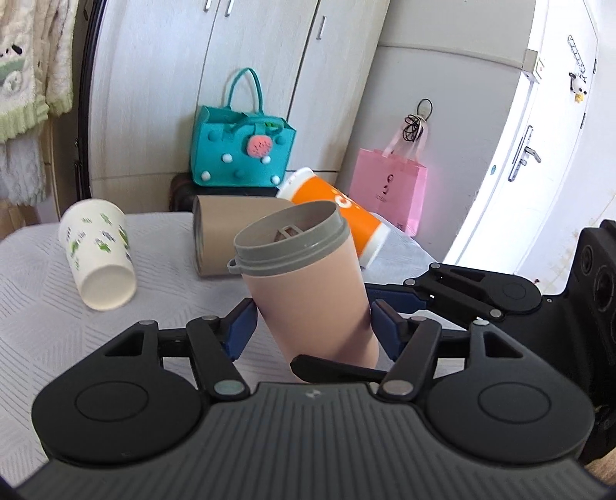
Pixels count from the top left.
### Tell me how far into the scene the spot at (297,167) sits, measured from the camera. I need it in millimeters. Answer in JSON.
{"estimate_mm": 1163}

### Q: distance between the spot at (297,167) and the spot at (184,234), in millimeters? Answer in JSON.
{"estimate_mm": 903}

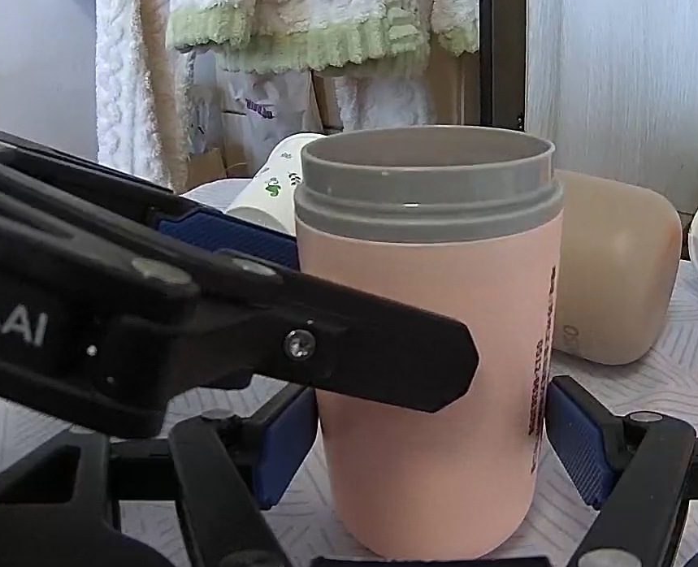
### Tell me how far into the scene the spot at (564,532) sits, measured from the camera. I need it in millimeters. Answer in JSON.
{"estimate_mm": 163}

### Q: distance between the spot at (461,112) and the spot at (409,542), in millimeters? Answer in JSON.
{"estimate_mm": 1079}

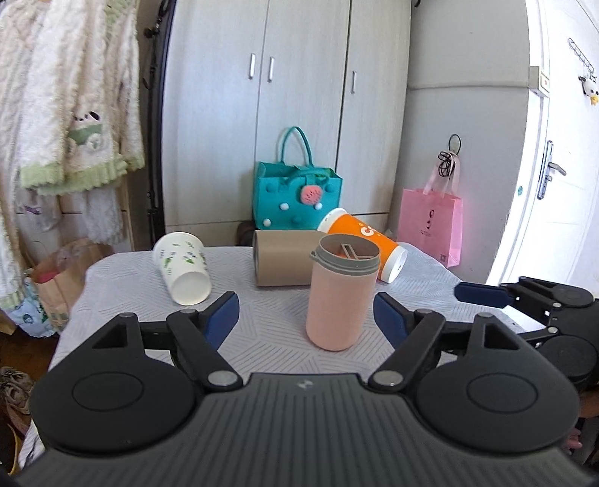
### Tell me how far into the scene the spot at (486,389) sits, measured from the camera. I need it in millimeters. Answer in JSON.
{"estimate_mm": 46}

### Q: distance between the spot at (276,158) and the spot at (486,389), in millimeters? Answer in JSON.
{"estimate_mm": 1059}

